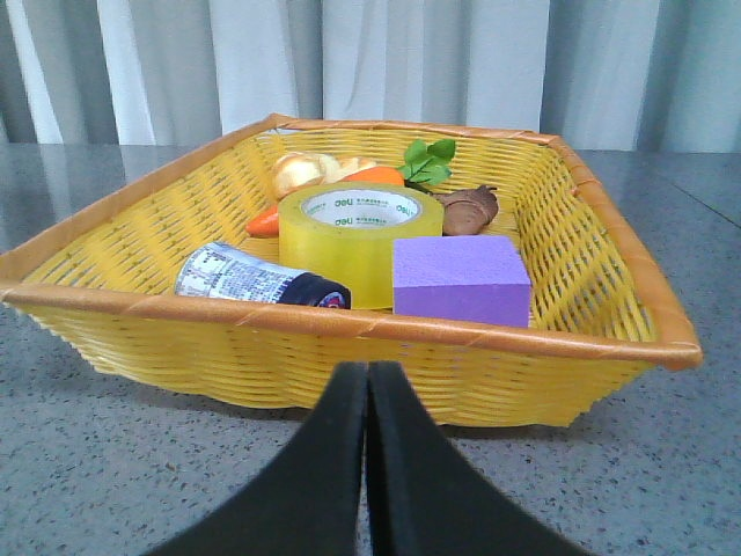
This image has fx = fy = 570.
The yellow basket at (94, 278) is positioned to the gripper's left.
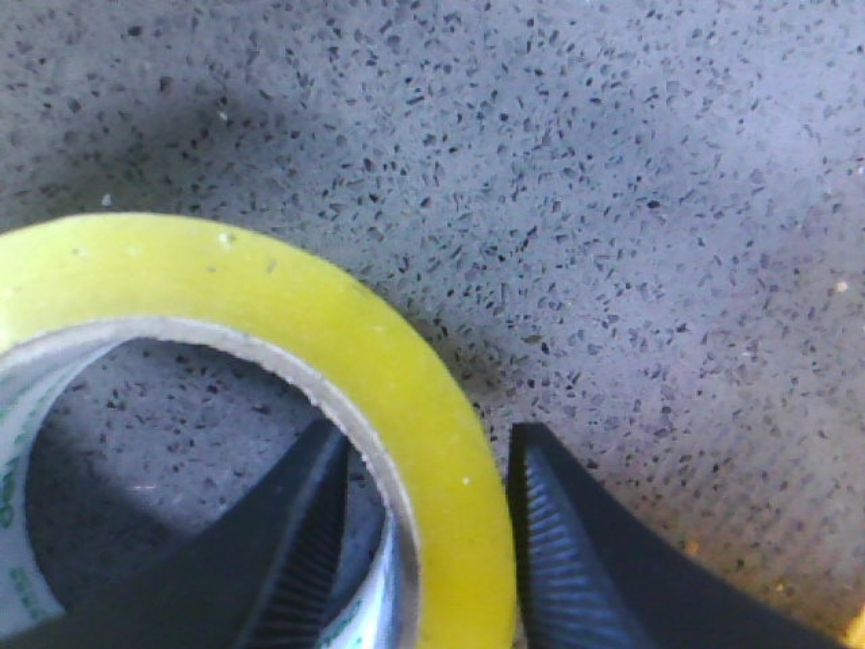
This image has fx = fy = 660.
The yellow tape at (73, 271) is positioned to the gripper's left.
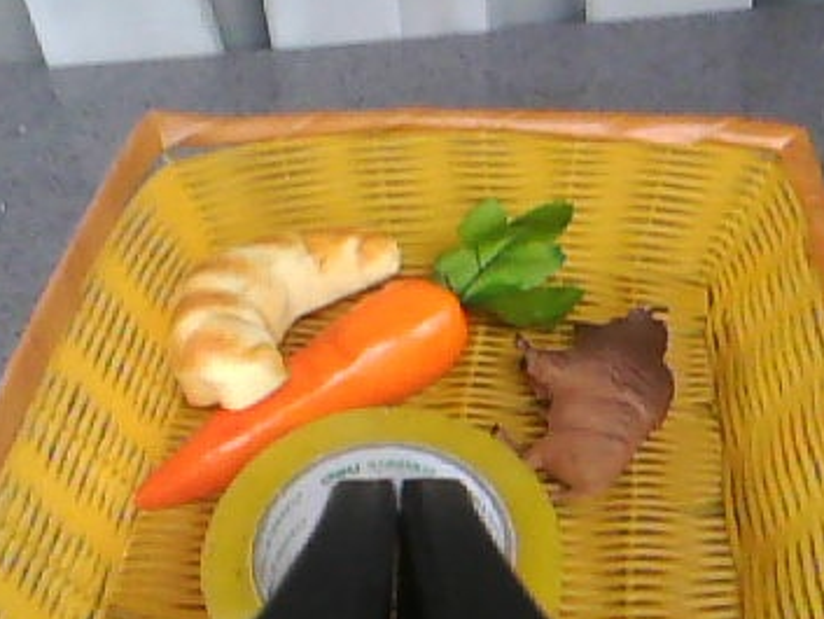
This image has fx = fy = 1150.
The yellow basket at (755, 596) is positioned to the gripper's right.
